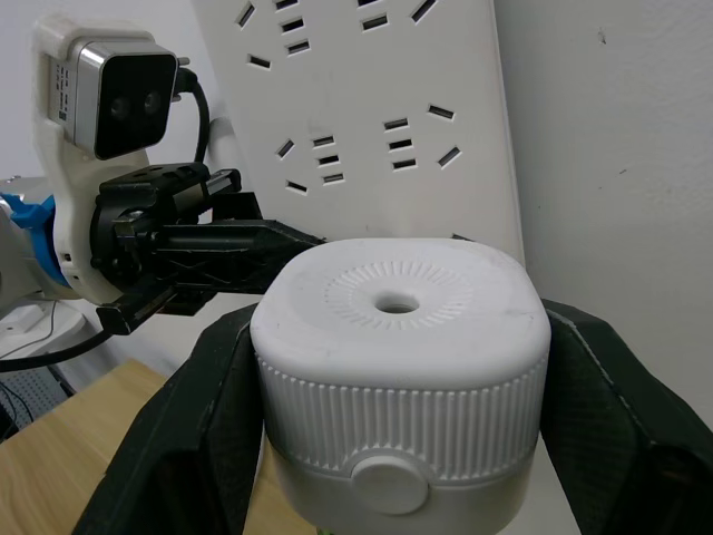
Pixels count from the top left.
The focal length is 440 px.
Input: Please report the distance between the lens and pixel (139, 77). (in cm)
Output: Approx. 15.6 centimeters
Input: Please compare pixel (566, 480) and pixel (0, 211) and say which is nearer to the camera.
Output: Pixel (566, 480)
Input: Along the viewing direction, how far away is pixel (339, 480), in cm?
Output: Approx. 7.4 centimeters
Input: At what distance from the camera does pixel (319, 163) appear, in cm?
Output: Approx. 13.0 centimeters
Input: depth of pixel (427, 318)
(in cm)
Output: Approx. 7.9 centimeters
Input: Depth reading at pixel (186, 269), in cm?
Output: Approx. 15.9 centimeters
